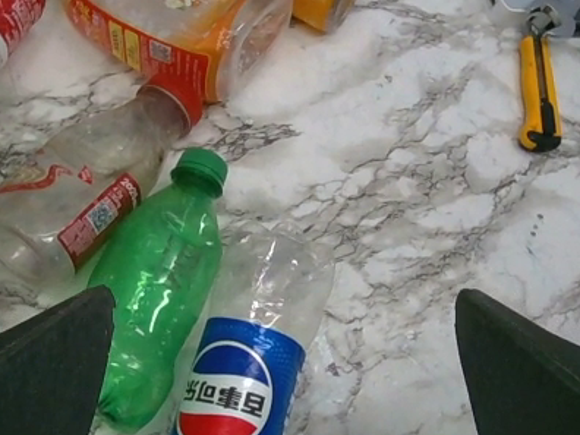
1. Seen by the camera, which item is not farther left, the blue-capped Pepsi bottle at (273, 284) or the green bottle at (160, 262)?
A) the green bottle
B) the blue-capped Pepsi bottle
B
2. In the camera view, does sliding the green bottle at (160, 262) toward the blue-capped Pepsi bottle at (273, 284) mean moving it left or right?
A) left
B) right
B
